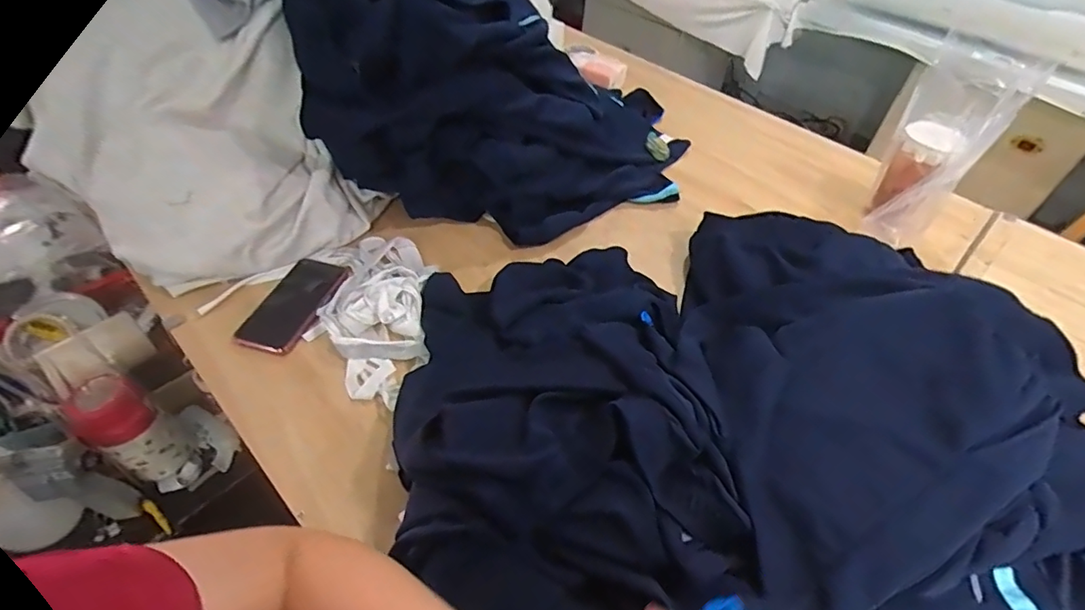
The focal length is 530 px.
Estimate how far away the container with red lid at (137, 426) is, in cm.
86.2
